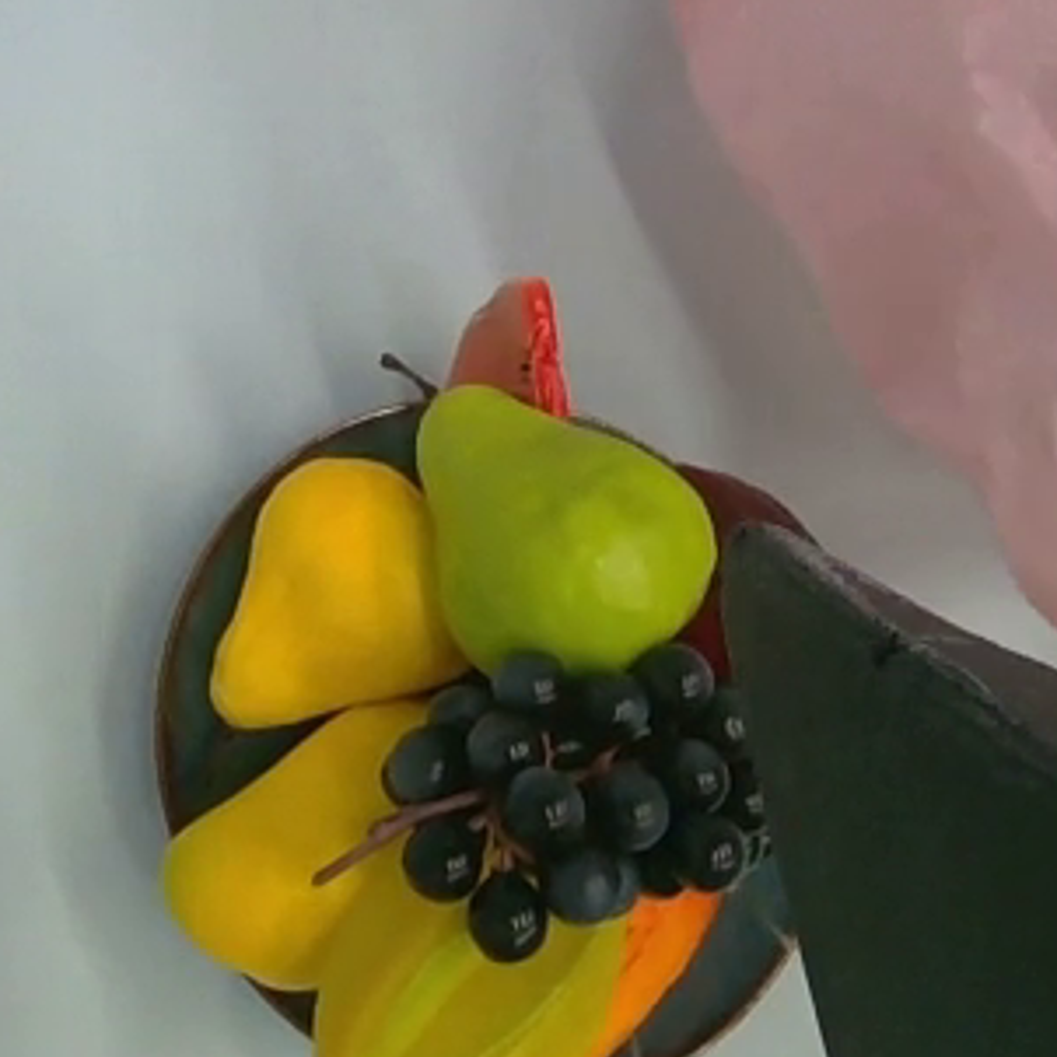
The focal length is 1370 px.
Q1. Planning a pinch grasp on the pear: how wide is it? Tell me briefly.
A1. Close to 73 mm.

Q2. Tell me the distance from the viewpoint to the pear. Tell me briefly.
A2. About 338 mm from the camera.

